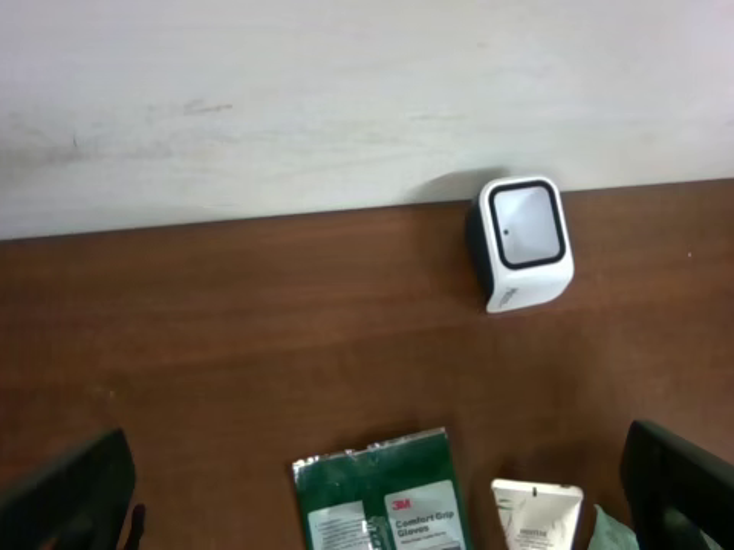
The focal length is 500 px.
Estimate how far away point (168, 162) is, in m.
0.441
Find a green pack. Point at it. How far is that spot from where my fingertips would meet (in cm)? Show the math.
Where the fingertips would meet: at (375, 452), depth ~ 9.5 cm
Green pack: at (376, 494), depth ~ 43.7 cm
Forward = object depth - fingertip depth = 43.7 - 9.5 = 34.2 cm
Right of the fingertips ~ -0.2 cm
Down from the fingertips ~ 15.8 cm
Straight-line distance = sqrt(forward**2 + right**2 + down**2) = sqrt(34.2**2 + (-0.2)**2 + 15.8**2) = 37.7 cm
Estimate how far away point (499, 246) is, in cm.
49.0
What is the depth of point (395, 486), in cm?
43.8
